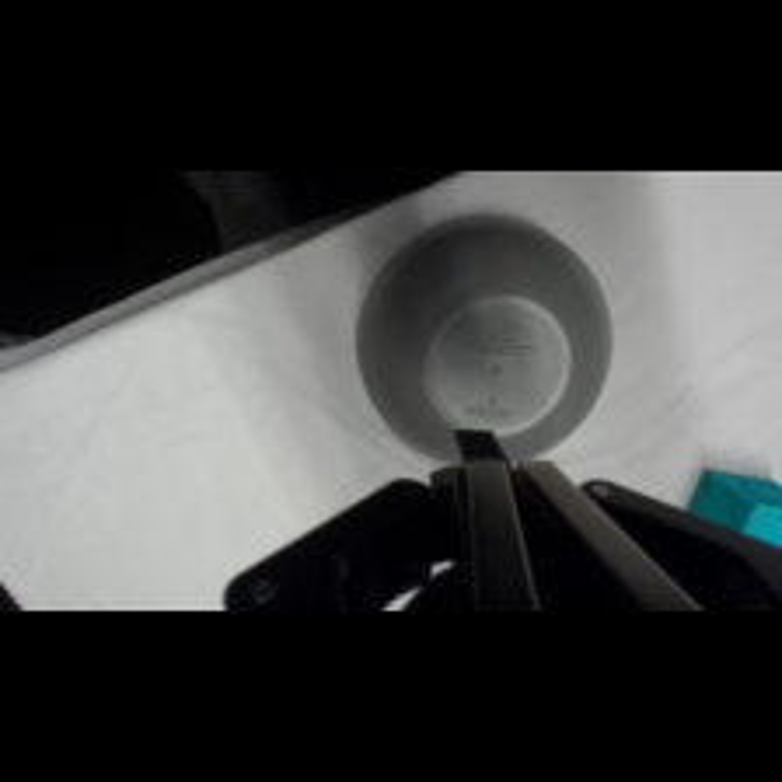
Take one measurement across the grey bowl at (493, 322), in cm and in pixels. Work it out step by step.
Real size ≈ 15.7 cm
Edge pixels: (361, 338), (609, 338)
Size in the image = 609 - 361 = 248 px
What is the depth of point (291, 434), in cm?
32.0
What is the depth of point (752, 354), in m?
0.294
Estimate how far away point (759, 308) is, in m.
0.286
